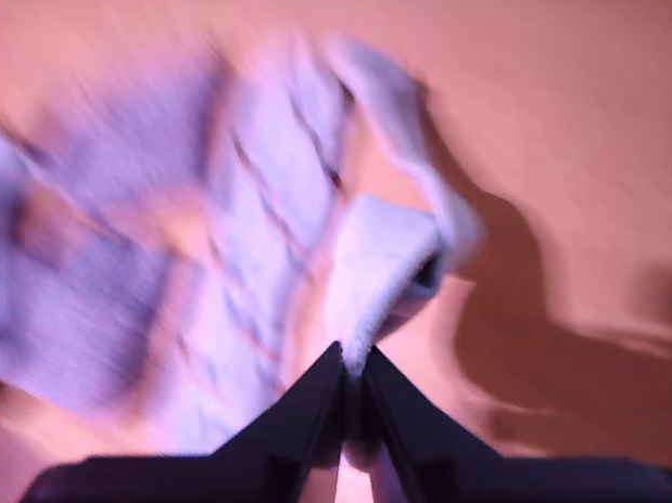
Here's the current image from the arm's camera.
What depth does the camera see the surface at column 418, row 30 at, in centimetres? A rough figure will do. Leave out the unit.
29

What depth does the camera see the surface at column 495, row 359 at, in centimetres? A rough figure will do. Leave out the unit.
25

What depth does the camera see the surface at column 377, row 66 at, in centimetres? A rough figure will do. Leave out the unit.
30

